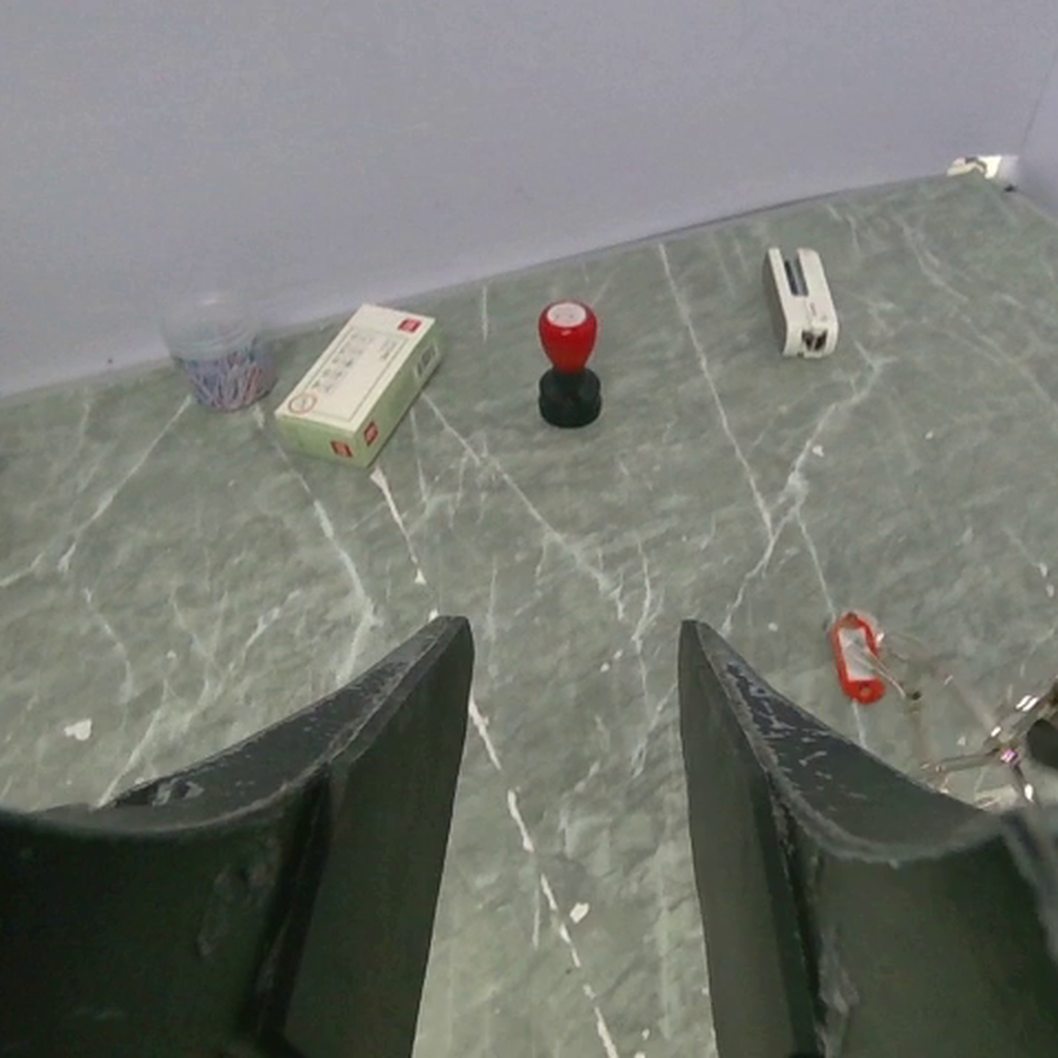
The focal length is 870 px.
Query: Identify the one closer to the camera: the small box near (363, 383) or the red-headed key tag.
Result: The red-headed key tag.
Query: Determine whether the small box near (363, 383) is wider than 40 millimeters.
Result: Yes.
Query: What does the small box near (363, 383) measure lengthwise?
Result: 114 millimeters.
